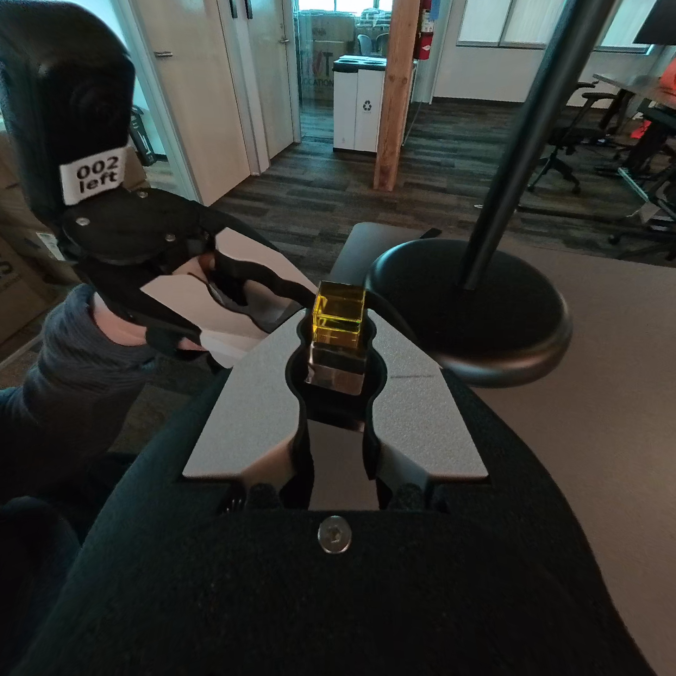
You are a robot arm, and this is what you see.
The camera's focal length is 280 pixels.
Question: In terms of depth, which comes first from the camera: point (163,349) or point (459,223)?
Answer: point (163,349)

Question: How far away from the viewer does point (553,26) sit, in metres?
Answer: 4.62

Question: Give the depth of point (218,43) relative to the camera. I need it in metres.
Answer: 2.09

Question: Point (553,26) is how far from point (422,44), in metres?
Answer: 4.98

Question: I'd like the distance from the camera to point (608,242). I need it in metres.
Answer: 2.10

Question: Quick one: depth of point (422,44), in metres?
Answer: 1.96

Question: Check whether the distance from the camera to point (387,68) is below 5 meters. Return a boolean.
Answer: true

